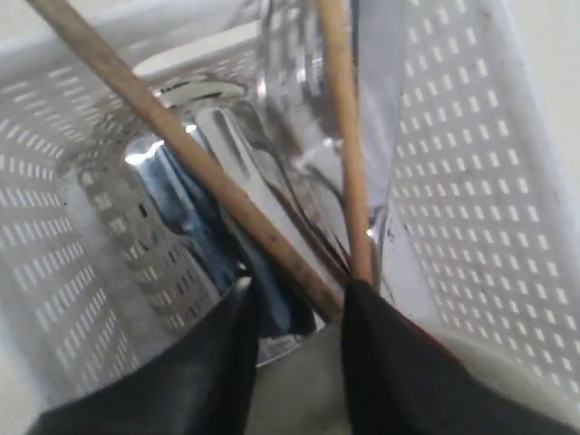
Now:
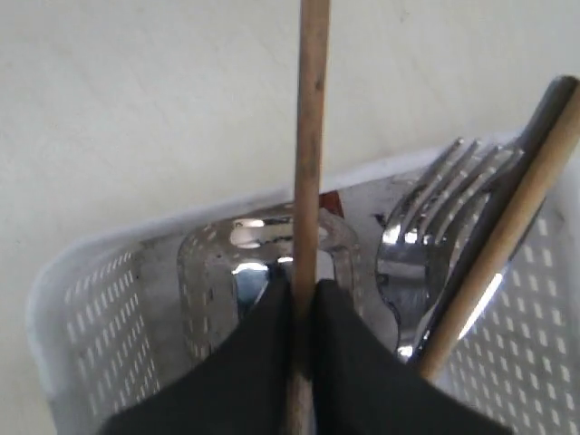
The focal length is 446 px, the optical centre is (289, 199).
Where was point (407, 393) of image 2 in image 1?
on the gripper
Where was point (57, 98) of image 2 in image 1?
out of view
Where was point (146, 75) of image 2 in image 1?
out of view
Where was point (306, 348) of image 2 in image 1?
on the gripper
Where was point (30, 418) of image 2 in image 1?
out of view
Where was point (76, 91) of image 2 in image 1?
out of view
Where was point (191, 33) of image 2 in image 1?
out of view
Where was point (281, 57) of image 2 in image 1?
out of view
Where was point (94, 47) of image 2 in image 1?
out of view
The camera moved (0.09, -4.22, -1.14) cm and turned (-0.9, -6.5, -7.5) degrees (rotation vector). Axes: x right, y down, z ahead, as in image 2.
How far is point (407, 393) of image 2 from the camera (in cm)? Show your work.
Same point in image 1: it moves with the camera, so can't triangulate
Depth: about 6.6 cm
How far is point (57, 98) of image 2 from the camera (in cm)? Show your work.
Same point in image 1: out of view, so can't triangulate
Depth: about 17.5 cm
